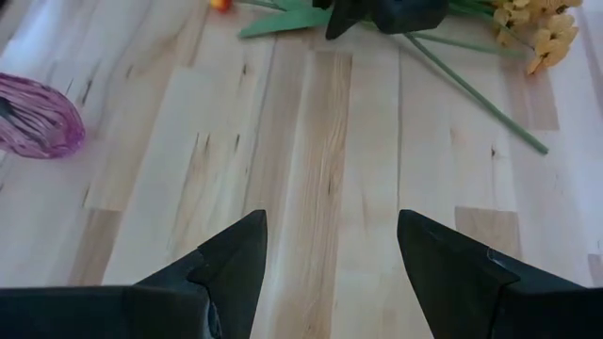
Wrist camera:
Question: In a selfie-style mirrored version of this photo, is the pink vase on the left side?
Answer: no

Question: If a scanner swept across the photo starting from its left edge, which would it reach first, the pink vase or the long green leaf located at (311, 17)?
Answer: the pink vase

Question: In a y-up frame laid over the photo, is the y component of the offset vector from the long green leaf toward the pink vase positive or negative?
Answer: negative

